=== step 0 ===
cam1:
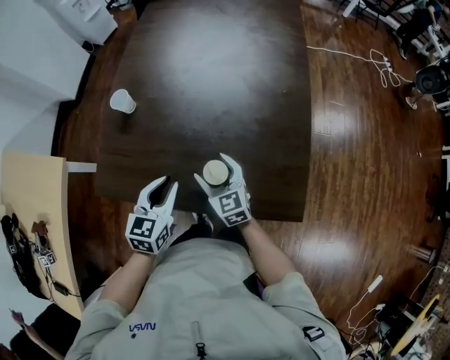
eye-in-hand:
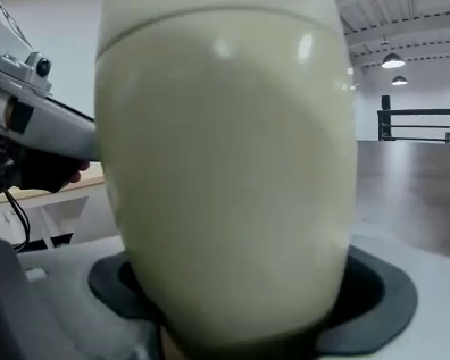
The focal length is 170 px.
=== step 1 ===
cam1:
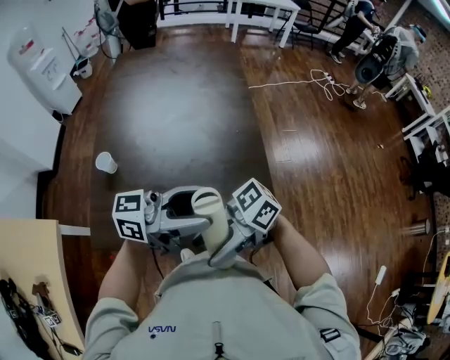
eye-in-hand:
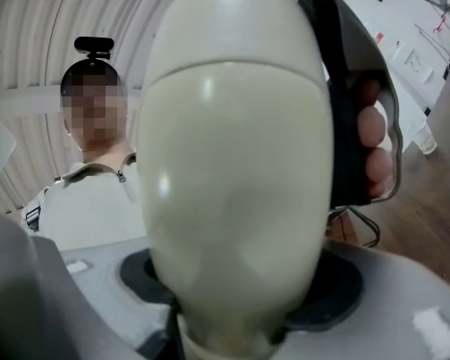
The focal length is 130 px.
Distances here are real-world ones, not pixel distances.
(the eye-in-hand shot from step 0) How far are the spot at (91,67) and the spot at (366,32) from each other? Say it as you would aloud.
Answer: four hundred seventy-five centimetres
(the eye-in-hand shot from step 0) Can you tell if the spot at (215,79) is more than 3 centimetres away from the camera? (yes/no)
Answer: yes
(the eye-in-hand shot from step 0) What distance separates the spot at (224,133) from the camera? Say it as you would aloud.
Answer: four centimetres
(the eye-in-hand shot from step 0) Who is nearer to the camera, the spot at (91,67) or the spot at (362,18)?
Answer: the spot at (91,67)
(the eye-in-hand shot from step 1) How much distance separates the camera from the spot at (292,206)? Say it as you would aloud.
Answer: six centimetres
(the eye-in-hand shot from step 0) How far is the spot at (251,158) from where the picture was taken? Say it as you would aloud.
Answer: four centimetres
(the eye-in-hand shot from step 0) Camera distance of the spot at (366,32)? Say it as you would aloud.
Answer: two hundred six centimetres
